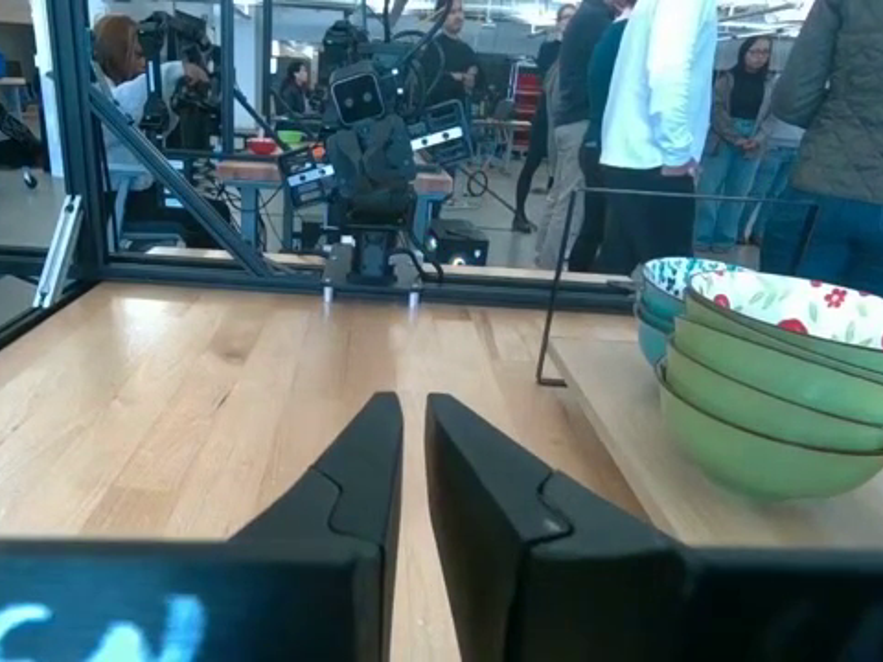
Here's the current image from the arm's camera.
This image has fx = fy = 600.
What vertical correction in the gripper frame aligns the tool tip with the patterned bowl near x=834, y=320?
Down 61 mm.
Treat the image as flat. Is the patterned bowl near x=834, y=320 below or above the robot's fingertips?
Above.
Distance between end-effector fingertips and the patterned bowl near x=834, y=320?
358 mm.
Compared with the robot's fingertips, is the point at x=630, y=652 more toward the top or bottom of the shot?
Bottom.
